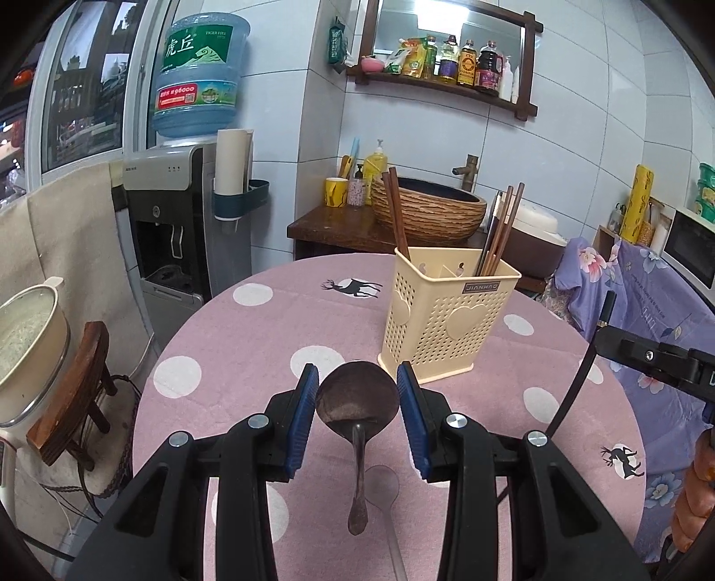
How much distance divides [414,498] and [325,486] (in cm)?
8.3

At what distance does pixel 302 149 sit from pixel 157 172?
1.398 feet

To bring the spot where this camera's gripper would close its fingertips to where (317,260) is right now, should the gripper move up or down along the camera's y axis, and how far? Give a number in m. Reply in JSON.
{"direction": "up", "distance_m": 0.119}

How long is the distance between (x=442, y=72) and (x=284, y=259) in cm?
91.1

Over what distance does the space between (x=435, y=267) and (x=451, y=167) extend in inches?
34.69

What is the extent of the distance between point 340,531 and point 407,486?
7.7 centimetres

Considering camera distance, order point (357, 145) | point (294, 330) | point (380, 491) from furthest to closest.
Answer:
point (357, 145)
point (294, 330)
point (380, 491)

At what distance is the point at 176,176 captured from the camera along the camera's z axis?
0.496m

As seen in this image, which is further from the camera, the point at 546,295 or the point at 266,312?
the point at 546,295

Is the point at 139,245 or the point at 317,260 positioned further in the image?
the point at 139,245

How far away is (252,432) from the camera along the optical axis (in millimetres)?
70

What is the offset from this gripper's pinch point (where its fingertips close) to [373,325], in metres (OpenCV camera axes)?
(0.024, 0.004, 0.283)

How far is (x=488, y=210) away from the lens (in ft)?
3.321

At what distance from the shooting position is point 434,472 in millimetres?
63

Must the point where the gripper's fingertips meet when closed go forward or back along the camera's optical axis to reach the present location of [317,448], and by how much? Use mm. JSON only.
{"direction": "forward", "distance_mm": 108}

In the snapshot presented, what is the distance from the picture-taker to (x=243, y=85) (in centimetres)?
59.8

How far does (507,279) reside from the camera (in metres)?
0.266

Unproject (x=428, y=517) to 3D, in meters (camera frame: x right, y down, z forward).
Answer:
(0.063, 0.196, 0.183)

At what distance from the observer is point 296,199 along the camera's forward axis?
2.564 feet

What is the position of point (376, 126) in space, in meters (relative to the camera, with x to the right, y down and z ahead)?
(0.075, -0.699, 0.948)

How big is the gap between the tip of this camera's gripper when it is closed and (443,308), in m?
0.154

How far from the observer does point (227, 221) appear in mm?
633

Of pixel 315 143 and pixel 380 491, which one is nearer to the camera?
pixel 380 491

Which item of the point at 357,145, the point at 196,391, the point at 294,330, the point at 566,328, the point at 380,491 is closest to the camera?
the point at 380,491

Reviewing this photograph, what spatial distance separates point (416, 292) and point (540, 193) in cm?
109.7

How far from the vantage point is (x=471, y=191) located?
1006mm

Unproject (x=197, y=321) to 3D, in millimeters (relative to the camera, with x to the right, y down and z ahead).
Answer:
(-245, 32, 366)
